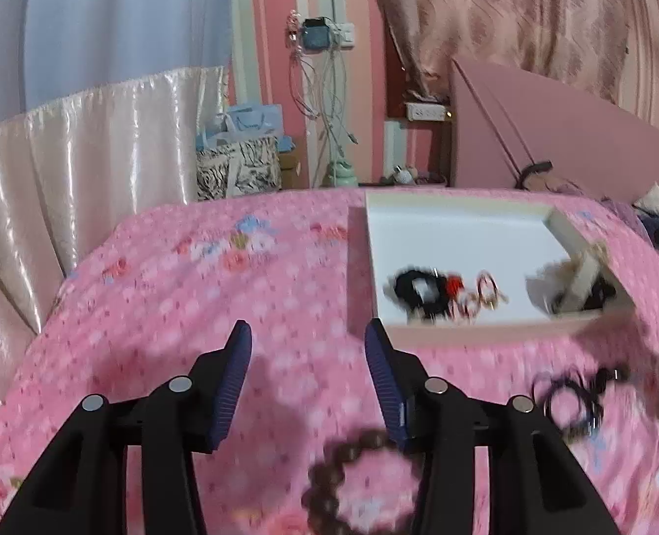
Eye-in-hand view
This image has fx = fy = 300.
- So how far is the shallow white tray near (455,230) from the black scrunchie near (415,286)?
- 148mm.
- Between the surface at (94,324) and the surface at (465,221), how far is it?
- 486mm.
- Which one's nearer, the black scrunchie near (415,286) or the shallow white tray near (455,230)?
- The black scrunchie.
- Please tell me the depth of the surface at (177,35) as seen from the camera.
- 380mm.
